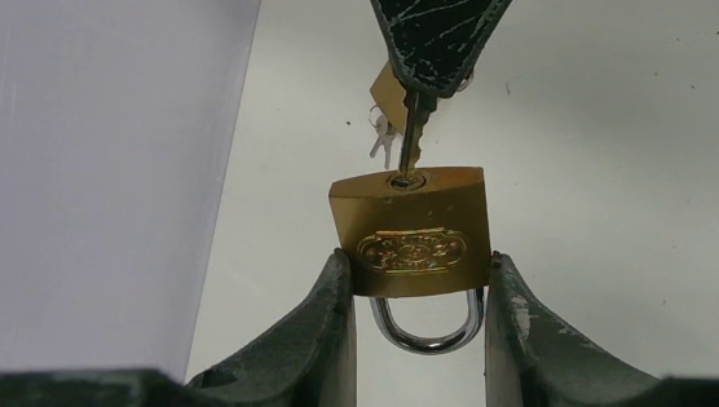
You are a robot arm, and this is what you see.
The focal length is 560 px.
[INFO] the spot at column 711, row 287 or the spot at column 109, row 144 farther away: spot at column 109, row 144
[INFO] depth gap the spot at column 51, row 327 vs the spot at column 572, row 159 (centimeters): 34.3
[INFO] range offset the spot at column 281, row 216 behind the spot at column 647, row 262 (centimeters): 31.6
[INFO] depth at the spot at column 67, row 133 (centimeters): 65.6
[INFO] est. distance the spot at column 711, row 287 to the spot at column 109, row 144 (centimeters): 63.3
